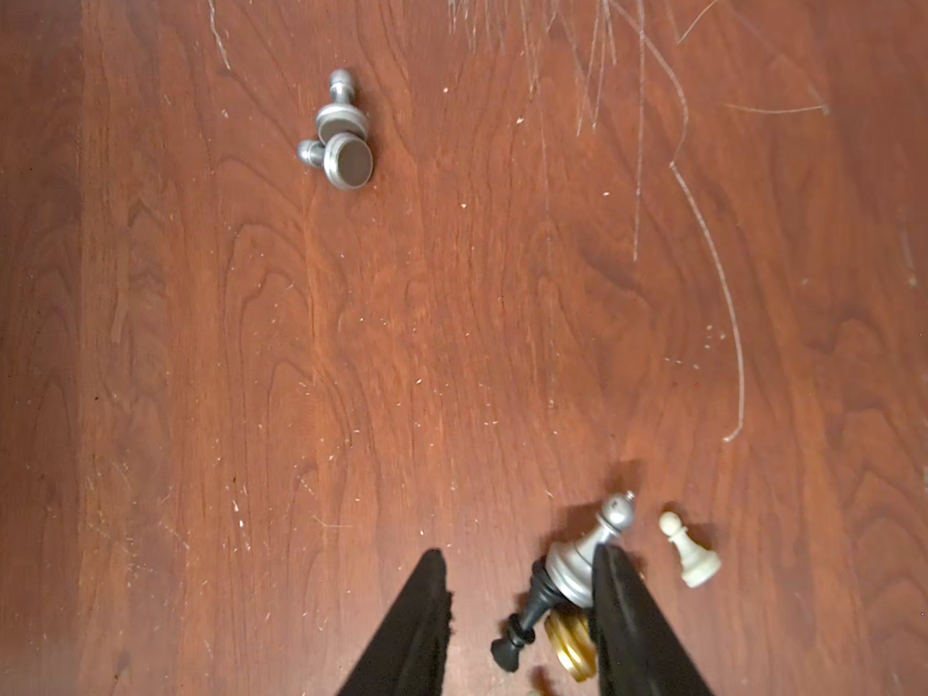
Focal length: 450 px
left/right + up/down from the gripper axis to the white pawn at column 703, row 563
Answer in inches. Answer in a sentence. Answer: You'd move 2.5 inches right and 2.4 inches down.
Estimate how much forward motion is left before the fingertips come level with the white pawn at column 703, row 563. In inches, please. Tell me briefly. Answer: 2.0 inches more.
